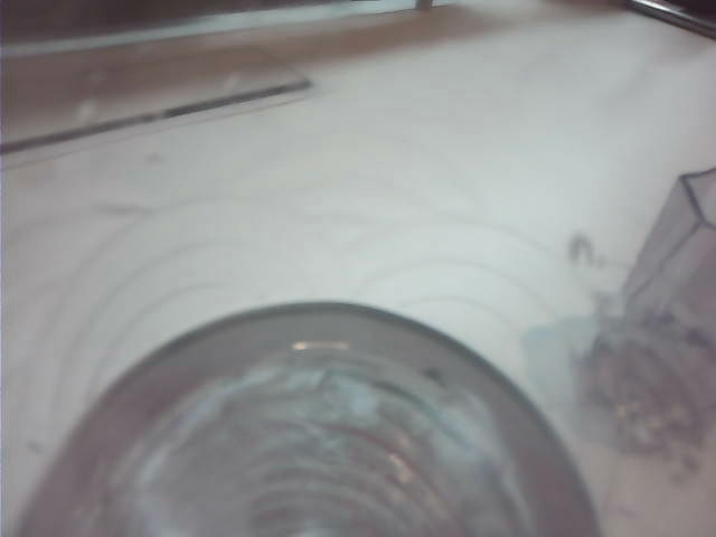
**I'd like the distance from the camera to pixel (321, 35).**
0.567 metres

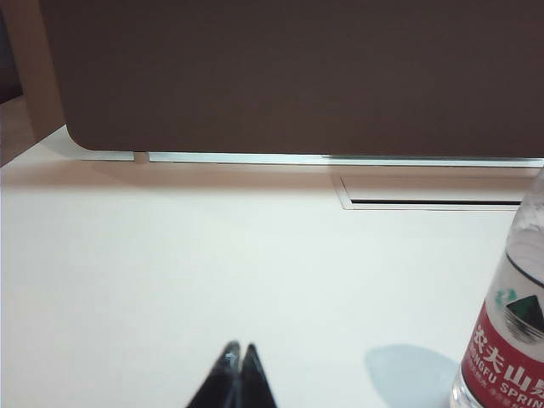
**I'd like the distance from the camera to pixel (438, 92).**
0.564 metres

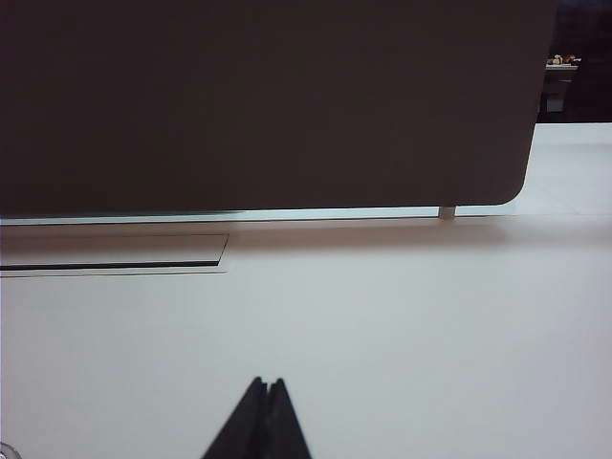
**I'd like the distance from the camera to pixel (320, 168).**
0.594 metres

